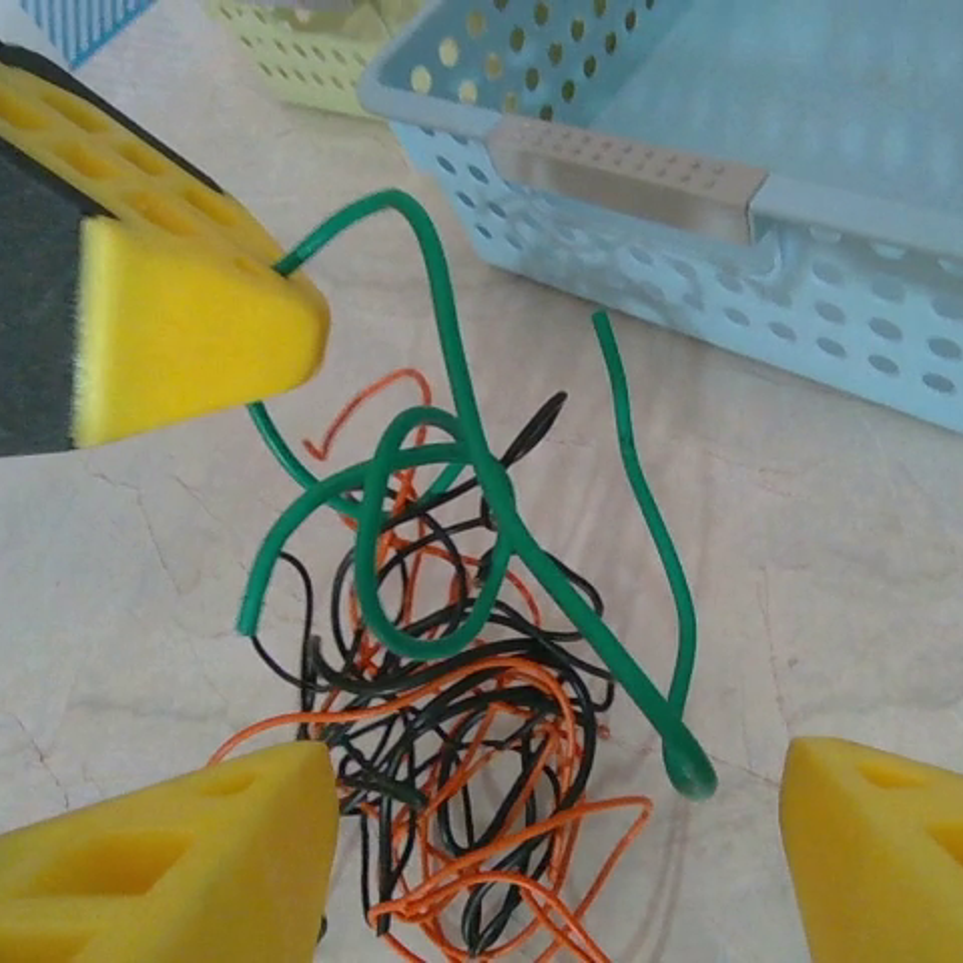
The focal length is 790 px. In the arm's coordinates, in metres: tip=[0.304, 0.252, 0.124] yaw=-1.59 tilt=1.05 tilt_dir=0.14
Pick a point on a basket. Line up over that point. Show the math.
Basket: pixel (845, 121)
Going straight down, the gripper lands at: (688, 881)
Offset right in the picture ≈ 0.084 m
Offset up in the picture ≈ 0.244 m
Picture right, in the arm's axes = (cos(yaw), sin(yaw)) = (cos(-1.59), sin(-1.59)) = (-0.019, -1.000)
Picture up, in the arm's axes = (-sin(yaw), cos(yaw)) = (1.000, -0.019)
Move = offset right · picture right + offset up · picture up = 0.084 · (-0.019, -1.000) + 0.244 · (1.000, -0.019) = (0.242, -0.089) m
New position = tip + move = (0.304, 0.252) + (0.242, -0.089) = (0.546, 0.163) m
Length of the move = √(0.242² + (-0.089)²) = 0.258 m
Lined up before moving (within 0.02 m)? 0.258 ≥ 0.02, so no
